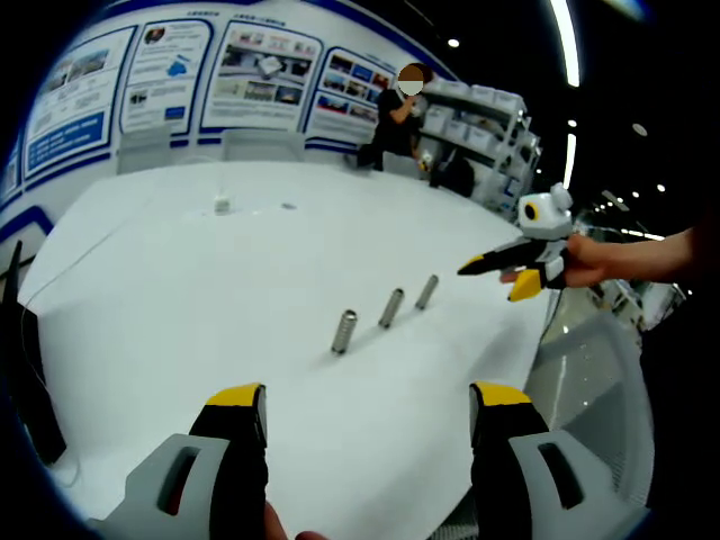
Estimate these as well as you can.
So how far away from us is the point at <352, 300> in this picture? Measure in cm. Just the number.

32.7

Checking: how far is the point at <363, 439> from my camera right now? Measure in cm. Just the number.

17.3

Work out how far the point at <216, 381> is from the camera's viewpoint. Measure in cm. Just the number.

17.3

Straight-line distance, the point at <390, 78> to the point at <352, 300>? Measure in cm. Just the number.

292.9

